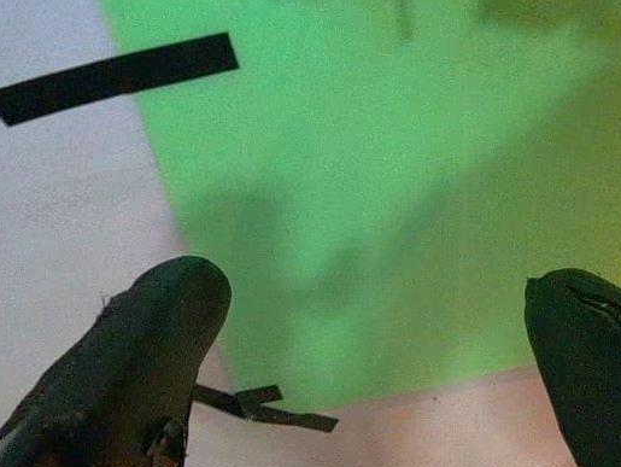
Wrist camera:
The distance between the camera and the surface at (315, 392) comes out to 34 cm.
The surface at (82, 266) is at a depth of 28 cm.
For the surface at (451, 291) versus the surface at (173, 150), the deeper object is the surface at (451, 291).
